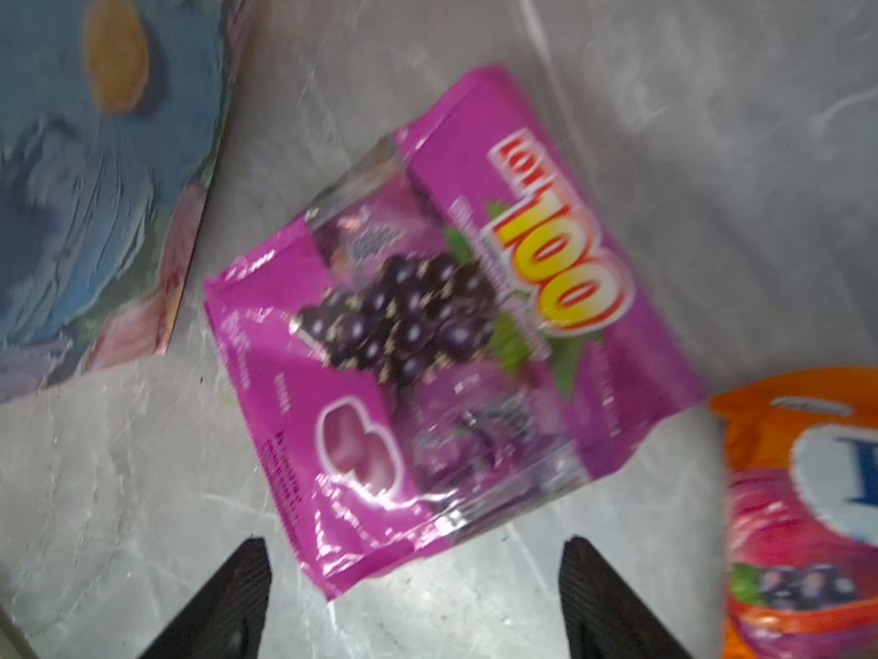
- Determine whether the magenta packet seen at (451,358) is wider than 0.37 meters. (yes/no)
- no
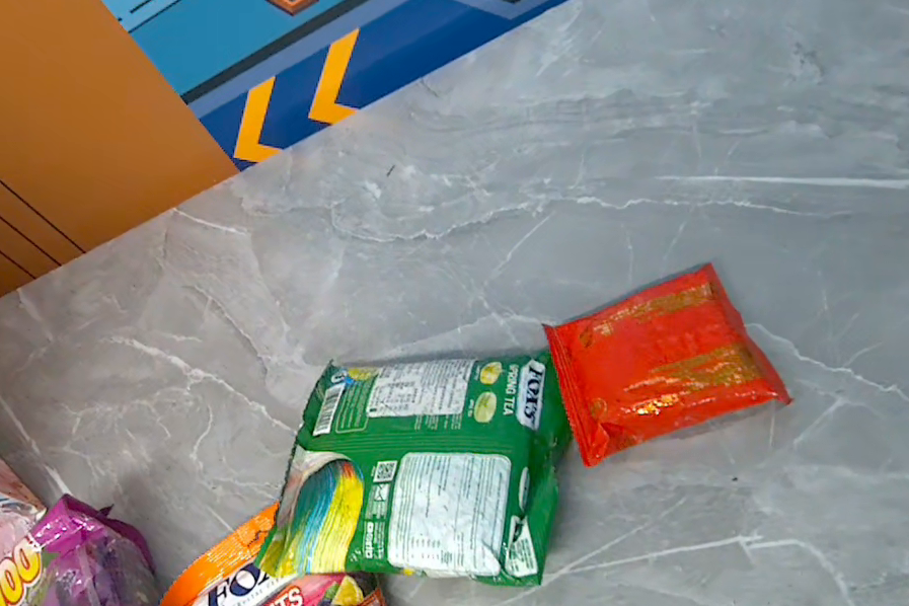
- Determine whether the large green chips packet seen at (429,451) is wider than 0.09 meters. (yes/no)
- yes
